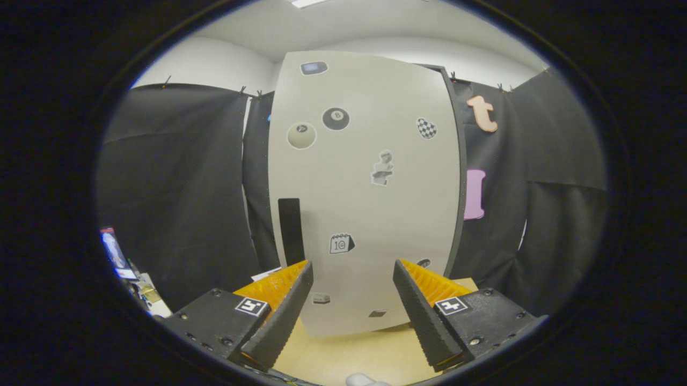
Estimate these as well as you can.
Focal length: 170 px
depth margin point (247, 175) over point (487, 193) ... 7.1 inches
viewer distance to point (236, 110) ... 32.1 inches
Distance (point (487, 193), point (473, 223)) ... 8.5 inches
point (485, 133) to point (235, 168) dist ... 60.5 inches
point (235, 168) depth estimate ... 34.4 inches
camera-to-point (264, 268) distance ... 38.3 inches
